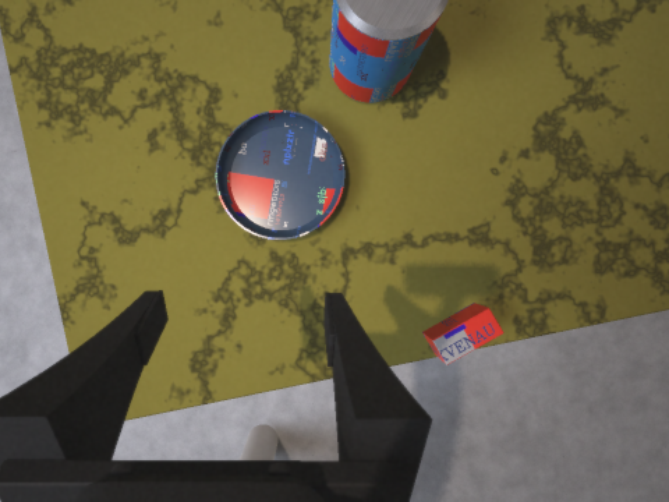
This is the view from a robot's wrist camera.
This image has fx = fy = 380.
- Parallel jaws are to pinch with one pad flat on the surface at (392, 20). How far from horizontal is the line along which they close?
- 90°
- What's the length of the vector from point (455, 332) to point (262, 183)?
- 210 millimeters
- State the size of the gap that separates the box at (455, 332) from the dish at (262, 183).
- 133 millimeters
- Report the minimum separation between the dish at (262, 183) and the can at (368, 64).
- 39 millimeters
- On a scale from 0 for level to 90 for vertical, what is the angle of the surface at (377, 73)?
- 90°
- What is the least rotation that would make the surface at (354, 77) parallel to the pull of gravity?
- 0°
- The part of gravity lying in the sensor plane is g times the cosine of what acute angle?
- 88°
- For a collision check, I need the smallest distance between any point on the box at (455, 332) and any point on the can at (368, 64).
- 199 millimeters
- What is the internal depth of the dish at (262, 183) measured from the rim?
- 17 millimeters
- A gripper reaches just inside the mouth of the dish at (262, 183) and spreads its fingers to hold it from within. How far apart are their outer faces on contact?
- 109 millimeters
